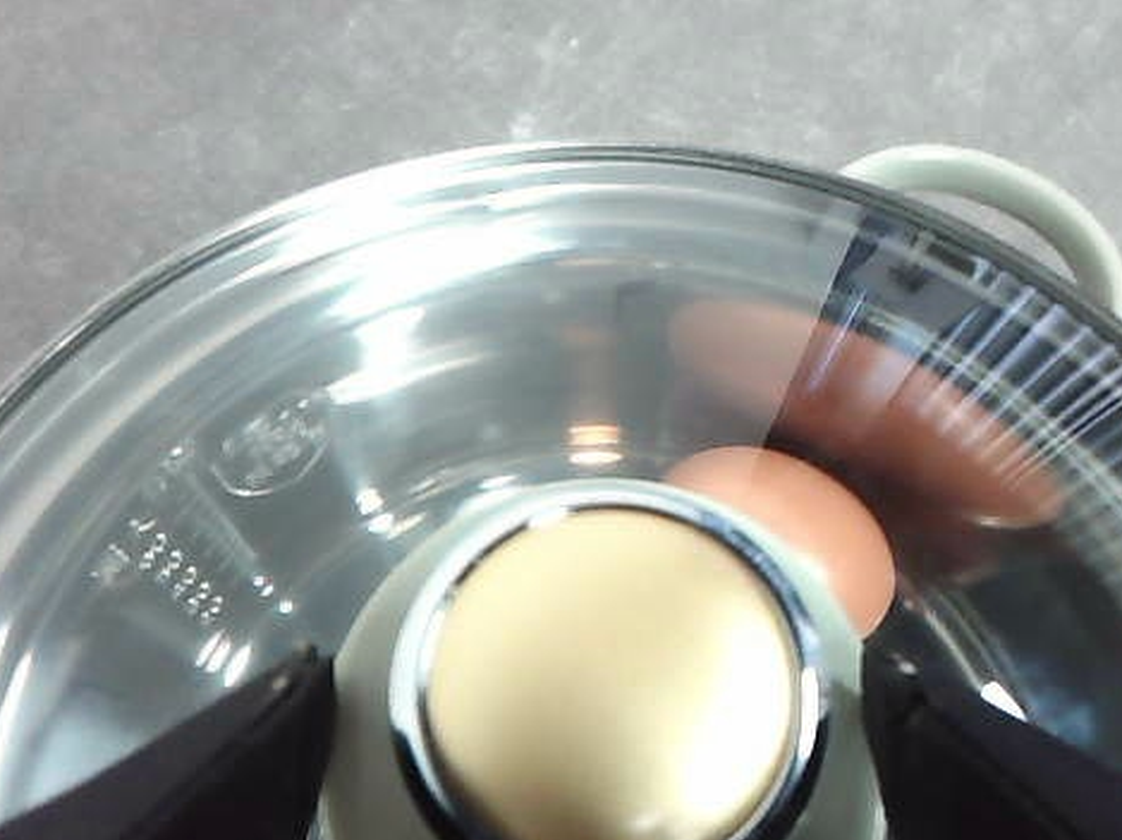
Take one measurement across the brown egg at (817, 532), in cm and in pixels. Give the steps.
Actual size ≈ 5.1 cm
Edge pixels: (713, 450), (893, 593)
Size in pixels = √((893 - 713)² + (593 - 450)²) = 230 px
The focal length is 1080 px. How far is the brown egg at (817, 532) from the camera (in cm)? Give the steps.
Distance from the camera = focal length · actual size / size in pixels = 1080 · 5.1 / 230 = 23.9 cm
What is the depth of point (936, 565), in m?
0.236
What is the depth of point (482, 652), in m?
0.101
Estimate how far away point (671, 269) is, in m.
0.220
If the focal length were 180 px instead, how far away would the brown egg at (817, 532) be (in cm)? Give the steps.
Distance from the camera = focal length · actual size / size in pixels = 180 · 5.1 / 230 = 4.0 cm
